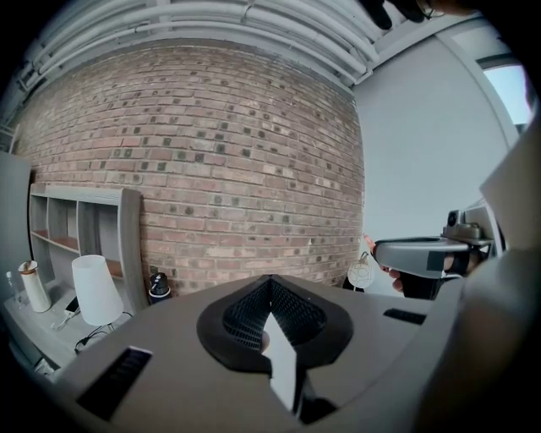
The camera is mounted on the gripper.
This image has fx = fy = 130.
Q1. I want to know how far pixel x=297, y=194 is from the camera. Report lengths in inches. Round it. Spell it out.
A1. Twenty-six inches.

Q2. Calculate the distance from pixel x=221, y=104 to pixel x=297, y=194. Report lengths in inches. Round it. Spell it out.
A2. Twenty-four inches.

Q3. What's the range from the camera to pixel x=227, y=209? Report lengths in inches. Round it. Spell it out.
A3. Twenty-one inches.

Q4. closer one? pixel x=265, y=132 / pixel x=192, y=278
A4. Pixel x=192, y=278.

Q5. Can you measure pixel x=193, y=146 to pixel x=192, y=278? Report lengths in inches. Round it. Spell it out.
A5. Twenty-three inches.

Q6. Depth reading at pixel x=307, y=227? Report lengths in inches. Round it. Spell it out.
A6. Twenty-seven inches.

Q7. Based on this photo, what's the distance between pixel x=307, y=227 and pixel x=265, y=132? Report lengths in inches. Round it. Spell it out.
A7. Twenty-two inches.

